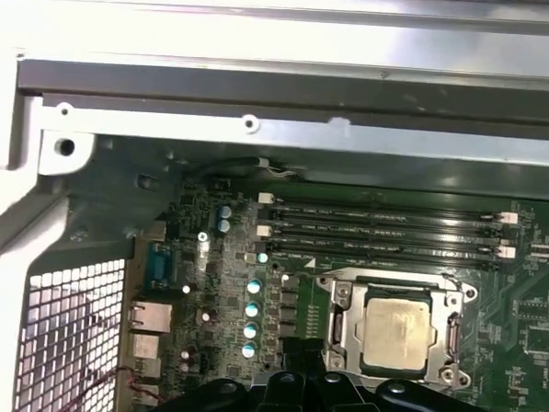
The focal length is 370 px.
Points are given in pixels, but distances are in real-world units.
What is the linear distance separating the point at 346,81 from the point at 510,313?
216 millimetres

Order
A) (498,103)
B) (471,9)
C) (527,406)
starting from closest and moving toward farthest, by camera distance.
1. (498,103)
2. (527,406)
3. (471,9)

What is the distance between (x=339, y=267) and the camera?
23.6cm

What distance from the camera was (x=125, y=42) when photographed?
27.8 cm

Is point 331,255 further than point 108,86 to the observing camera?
Yes

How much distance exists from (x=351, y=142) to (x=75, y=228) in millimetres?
98

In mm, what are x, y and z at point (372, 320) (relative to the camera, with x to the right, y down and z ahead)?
(62, 72, 226)

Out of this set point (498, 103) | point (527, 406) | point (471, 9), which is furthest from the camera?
point (471, 9)

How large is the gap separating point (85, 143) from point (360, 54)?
0.744 ft

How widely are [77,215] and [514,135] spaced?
0.428ft

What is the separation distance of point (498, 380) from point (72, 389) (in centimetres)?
24.6

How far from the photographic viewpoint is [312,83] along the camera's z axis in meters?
0.092

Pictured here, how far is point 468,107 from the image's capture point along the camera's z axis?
8.9cm

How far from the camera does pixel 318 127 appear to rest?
0.304 ft

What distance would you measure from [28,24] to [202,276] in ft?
0.780

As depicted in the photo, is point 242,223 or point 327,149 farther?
point 242,223

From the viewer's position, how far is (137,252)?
0.721 feet

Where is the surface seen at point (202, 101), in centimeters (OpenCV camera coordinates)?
(-1.8, -2.7, 9.4)

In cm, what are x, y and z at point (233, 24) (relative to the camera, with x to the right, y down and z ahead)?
(-3.1, -13.6, 27.5)

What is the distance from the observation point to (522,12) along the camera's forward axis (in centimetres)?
26.4

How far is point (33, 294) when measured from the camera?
0.138 meters

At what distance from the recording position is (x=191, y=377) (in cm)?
23.7

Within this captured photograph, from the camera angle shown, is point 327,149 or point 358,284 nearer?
point 327,149
